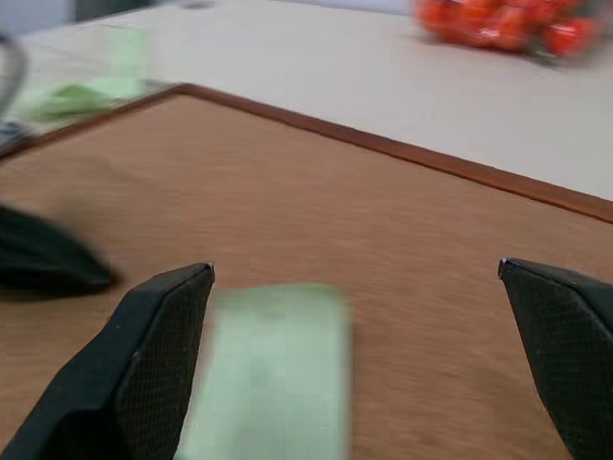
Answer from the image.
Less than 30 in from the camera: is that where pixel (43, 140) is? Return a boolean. True
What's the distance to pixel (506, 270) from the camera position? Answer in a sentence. Seen from the camera, pixel (506, 270) lies at a depth of 10.0 cm.
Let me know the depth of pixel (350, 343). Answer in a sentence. Pixel (350, 343) lies at roughly 16.0 cm from the camera.
